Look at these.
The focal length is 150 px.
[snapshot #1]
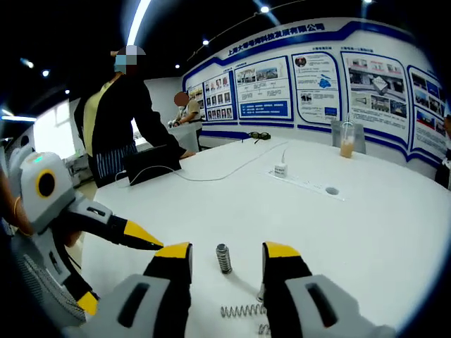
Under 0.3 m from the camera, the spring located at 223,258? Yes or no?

yes

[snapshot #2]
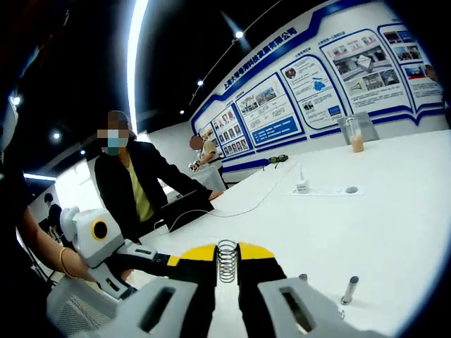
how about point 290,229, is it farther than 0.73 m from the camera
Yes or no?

no

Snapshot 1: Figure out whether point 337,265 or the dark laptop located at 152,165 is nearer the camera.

point 337,265

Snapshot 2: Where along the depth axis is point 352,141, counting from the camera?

0.530 m

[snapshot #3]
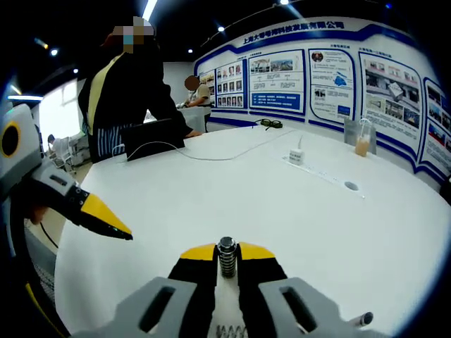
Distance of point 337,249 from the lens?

0.137 m

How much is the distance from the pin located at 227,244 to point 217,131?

0.735 m

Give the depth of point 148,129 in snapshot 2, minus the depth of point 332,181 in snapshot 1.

3.968 m

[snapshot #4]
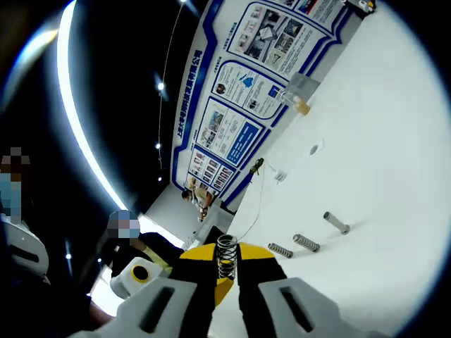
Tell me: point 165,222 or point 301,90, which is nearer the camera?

point 301,90

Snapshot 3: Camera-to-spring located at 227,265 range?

0.112 m

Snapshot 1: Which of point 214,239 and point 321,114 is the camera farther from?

point 321,114

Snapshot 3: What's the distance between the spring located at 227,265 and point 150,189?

0.237 m

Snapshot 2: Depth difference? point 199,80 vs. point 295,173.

2.127 m

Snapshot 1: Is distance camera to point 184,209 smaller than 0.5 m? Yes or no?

yes

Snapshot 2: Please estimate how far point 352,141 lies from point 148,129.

5.202 m

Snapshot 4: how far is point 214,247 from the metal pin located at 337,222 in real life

0.176 m

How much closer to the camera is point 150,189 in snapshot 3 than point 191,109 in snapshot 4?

2.285 m

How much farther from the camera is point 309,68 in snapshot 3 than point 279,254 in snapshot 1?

1.374 m

